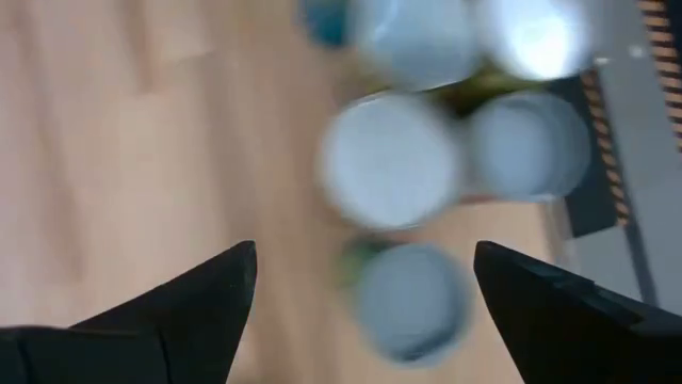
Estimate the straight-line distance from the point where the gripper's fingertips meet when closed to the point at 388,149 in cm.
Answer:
7.0

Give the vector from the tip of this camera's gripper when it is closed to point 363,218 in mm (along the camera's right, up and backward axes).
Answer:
(1, 7, -53)

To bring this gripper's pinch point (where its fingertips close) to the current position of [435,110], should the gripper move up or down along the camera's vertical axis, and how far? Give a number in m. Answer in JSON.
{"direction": "up", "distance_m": 0.060}

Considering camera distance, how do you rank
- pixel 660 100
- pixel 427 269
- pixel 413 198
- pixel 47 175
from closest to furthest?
pixel 413 198 < pixel 427 269 < pixel 47 175 < pixel 660 100

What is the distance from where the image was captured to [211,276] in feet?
0.257

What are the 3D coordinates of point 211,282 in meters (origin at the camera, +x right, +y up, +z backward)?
(-0.028, -0.019, -0.076)

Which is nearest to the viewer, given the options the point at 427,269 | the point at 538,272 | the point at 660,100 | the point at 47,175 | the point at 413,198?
the point at 538,272

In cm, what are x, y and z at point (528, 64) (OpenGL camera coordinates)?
(10.1, 6.9, -18.2)

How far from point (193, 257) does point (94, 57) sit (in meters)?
0.186

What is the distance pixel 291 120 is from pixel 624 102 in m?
1.614

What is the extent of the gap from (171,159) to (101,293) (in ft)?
0.402

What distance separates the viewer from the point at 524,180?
0.193 metres

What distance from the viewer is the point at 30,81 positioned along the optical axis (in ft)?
0.903

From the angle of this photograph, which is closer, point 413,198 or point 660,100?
point 413,198

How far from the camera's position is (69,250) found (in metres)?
0.275

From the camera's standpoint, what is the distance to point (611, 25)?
138.2 cm

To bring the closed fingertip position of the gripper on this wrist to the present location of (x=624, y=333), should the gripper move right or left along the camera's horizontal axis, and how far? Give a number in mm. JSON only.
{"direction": "right", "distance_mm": 37}

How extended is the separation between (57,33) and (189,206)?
6.95 inches

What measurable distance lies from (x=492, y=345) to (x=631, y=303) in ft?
0.909

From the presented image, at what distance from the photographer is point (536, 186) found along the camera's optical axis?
0.632ft

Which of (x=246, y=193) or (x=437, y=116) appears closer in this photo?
(x=437, y=116)

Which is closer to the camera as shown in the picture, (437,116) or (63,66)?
(437,116)

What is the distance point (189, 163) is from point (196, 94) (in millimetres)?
60

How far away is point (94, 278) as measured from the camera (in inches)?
10.93

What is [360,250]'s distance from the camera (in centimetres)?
31.1

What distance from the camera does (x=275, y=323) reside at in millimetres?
306

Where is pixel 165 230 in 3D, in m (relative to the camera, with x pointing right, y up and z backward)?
(-0.145, -0.031, -0.287)
